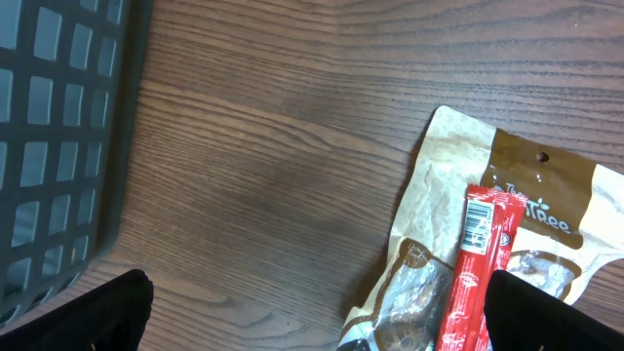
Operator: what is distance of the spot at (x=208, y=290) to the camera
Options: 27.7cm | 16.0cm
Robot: 27.7cm
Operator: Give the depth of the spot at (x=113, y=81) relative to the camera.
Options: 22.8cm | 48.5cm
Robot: 22.8cm
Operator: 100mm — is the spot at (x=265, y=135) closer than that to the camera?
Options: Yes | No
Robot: No
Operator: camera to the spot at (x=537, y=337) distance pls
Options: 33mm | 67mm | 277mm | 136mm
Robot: 67mm
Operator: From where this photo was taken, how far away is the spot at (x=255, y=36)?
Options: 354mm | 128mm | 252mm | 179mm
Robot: 252mm
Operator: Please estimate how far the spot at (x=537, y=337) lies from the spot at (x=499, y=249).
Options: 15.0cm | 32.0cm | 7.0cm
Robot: 15.0cm
